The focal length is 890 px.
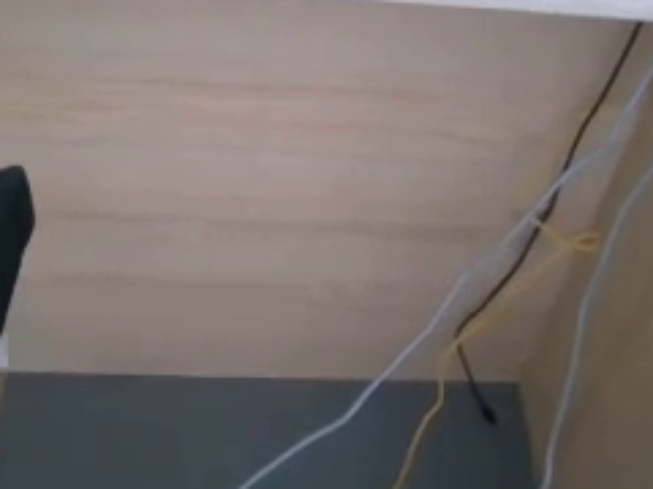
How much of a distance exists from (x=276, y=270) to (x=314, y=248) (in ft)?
0.200

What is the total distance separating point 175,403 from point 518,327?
0.478 metres

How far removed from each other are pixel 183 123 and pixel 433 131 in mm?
266

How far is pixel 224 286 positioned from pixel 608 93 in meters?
0.513

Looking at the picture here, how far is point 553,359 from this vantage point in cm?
115.8

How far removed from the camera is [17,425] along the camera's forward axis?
3.896 feet

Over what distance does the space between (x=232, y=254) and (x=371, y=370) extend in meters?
0.311

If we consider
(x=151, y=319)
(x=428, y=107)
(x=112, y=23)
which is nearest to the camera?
(x=112, y=23)

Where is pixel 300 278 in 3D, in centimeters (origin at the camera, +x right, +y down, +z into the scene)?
(-3.1, 4.6, 111.9)

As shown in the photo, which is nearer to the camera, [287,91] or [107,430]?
[287,91]

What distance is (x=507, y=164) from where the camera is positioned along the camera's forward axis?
99.4 cm

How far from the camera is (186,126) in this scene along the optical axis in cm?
93.6

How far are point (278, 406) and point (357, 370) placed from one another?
0.124m

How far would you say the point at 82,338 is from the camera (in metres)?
1.191

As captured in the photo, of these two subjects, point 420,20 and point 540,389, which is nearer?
point 420,20

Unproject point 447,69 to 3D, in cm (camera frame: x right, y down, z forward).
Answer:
(12.3, -17.4, 89.9)

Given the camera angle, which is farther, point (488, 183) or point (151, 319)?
point (151, 319)

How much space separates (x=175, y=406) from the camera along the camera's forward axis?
1.229 m

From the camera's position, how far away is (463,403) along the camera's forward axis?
4.155ft

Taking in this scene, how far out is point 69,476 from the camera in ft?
3.776

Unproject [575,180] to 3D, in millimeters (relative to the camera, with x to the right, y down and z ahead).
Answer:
(279, -69, 996)

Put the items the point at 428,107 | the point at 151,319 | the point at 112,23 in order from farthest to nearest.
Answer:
the point at 151,319 > the point at 428,107 > the point at 112,23

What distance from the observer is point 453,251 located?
1.096 meters
